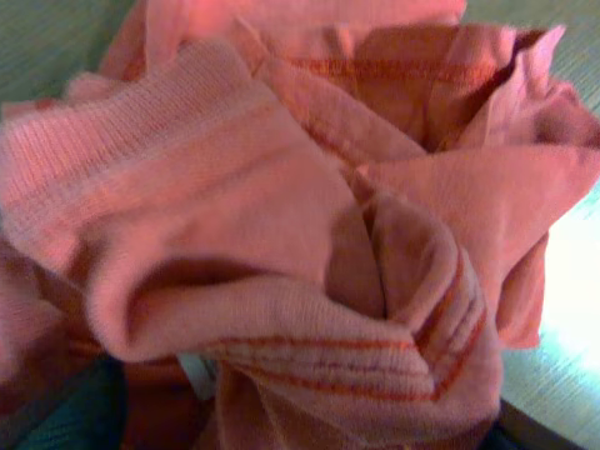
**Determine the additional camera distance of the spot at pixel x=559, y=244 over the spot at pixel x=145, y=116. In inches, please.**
Roughly 5.0 in

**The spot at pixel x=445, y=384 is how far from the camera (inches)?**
Roughly 2.9 in

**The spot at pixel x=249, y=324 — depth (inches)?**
Roughly 3.0 in

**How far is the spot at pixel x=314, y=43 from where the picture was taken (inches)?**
Roughly 6.3 in

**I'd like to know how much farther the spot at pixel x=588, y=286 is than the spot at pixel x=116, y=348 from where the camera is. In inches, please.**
Roughly 5.6 in

